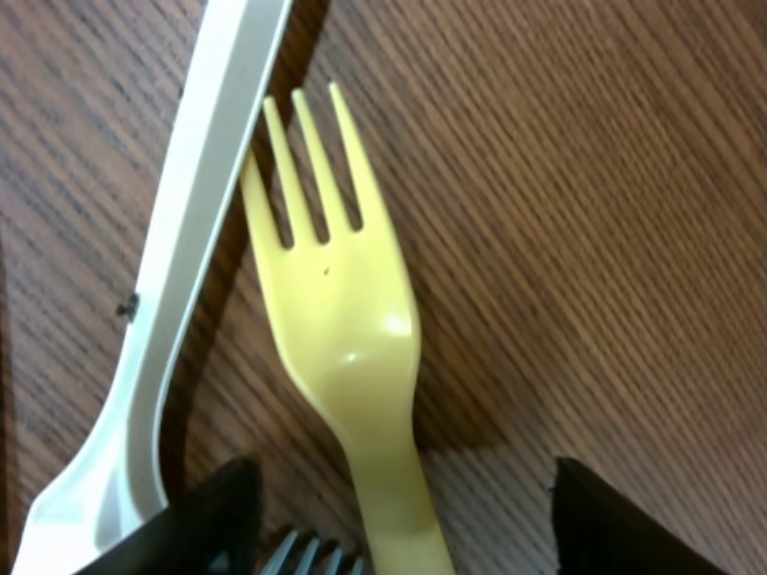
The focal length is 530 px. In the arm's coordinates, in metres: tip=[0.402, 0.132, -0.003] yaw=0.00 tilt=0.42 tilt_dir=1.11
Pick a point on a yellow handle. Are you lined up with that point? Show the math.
Yellow handle: pixel (405, 539)
Where the gripper would land: (400, 476)
Gap right in the image ≈ 0.001 m
Gap up in the image ≈ -0.013 m
Image right, in the arm's axes = (cos(yaw), sin(yaw)) = (cos(0.00), sin(0.00)) = (1.000, 0.000)
Image up, in the arm's axes = (-sin(yaw), cos(yaw)) = (0.000, 1.000)
Move = gap right × image right + gap up × image up = 0.001 × (1.000, 0.000) + (-0.013) × (0.000, 1.000) = (0.001, -0.013) m
Goal = tip + move = (0.402, 0.132) + (0.001, -0.013) = (0.403, 0.119) m
Distance to move = √(0.001² + (-0.013)²) = 0.013 m
Lined up (within 0.02 m)? 0.013 < 0.02, so yes
